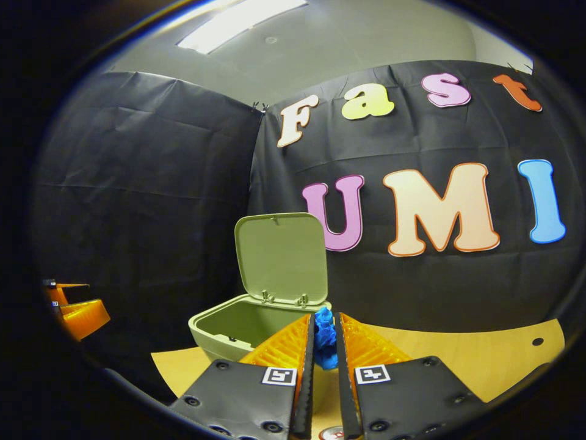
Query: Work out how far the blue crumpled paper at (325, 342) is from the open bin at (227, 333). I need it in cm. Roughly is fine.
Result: 33
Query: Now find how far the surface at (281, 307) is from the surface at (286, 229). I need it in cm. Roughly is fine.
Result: 18
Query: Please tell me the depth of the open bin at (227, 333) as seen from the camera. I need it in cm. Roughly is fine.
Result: 32
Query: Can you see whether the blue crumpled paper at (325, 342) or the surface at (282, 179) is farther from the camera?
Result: surface at (282, 179)
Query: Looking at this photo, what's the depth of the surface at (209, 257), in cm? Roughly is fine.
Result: 85
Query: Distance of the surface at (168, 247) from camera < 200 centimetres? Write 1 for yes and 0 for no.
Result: 1
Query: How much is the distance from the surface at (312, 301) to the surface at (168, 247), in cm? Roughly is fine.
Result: 73
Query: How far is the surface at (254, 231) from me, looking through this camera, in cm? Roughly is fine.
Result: 39
